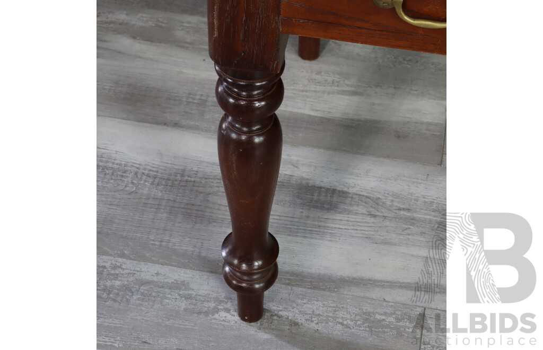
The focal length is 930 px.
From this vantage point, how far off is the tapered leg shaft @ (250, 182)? Looks like 1.010 m.
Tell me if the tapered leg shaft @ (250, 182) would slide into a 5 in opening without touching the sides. yes
